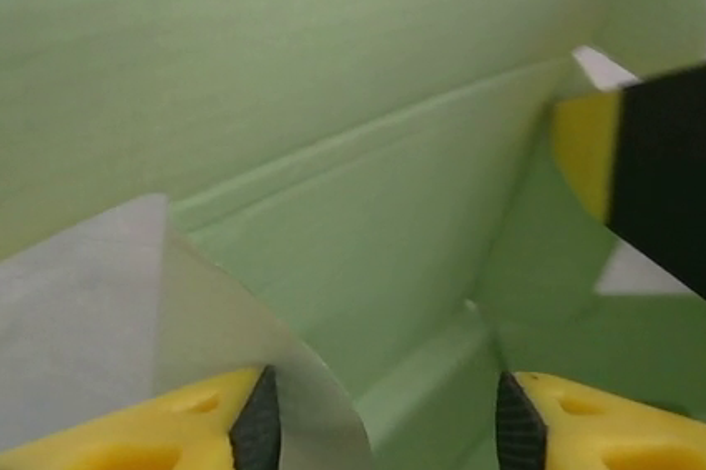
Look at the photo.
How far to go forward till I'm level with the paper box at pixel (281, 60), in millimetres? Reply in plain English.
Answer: The remaining forward travel before the fingers are even with the paper box at pixel (281, 60) is 26 mm.
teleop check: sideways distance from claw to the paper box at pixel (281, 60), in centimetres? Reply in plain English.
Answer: Measured left/right from the fingertips, the paper box at pixel (281, 60) sits 1.6 cm left.
